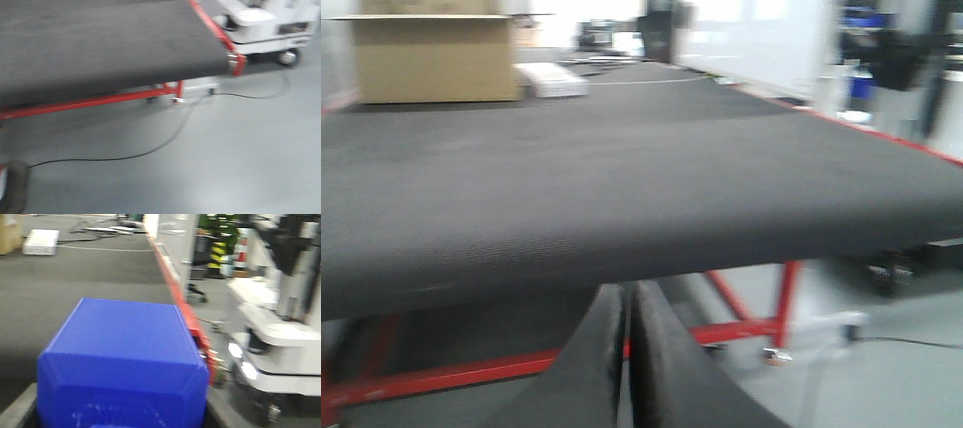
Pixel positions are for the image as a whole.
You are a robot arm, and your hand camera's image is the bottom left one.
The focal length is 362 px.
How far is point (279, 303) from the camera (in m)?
1.91
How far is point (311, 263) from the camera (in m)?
1.68
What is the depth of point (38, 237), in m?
2.00
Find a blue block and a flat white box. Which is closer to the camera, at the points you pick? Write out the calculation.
Blue block: at (121, 354), depth ≈ 9.7 cm
Flat white box: at (41, 242), depth ≈ 186.3 cm
Comparison: 9.7 < 186.3
Closer: blue block
